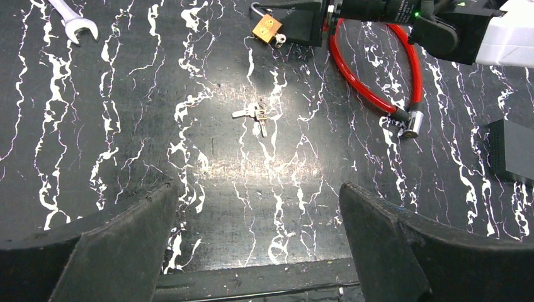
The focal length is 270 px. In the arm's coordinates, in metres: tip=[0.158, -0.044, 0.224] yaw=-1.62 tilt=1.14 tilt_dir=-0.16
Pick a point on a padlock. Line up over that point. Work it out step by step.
Padlock: at (266, 29)
Going straight down, the gripper lands at: (217, 207)
Error right in the image: about 0.058 m
Error up in the image: about 0.264 m
Image right, in the arm's axes = (cos(yaw), sin(yaw)) = (cos(-1.62), sin(-1.62)) = (-0.049, -0.999)
Image up, in the arm's axes = (-sin(yaw), cos(yaw)) = (0.999, -0.049)
Move = error right * image right + error up * image up = 0.058 * (-0.049, -0.999) + 0.264 * (0.999, -0.049) = (0.261, -0.071) m
New position = tip + move = (0.158, -0.044) + (0.261, -0.071) = (0.419, -0.115) m
Length of the move = sqrt(0.261^2 + (-0.071)^2) = 0.270 m
Already lined up (within 0.02 m)? 0.270 >= 0.02, so no
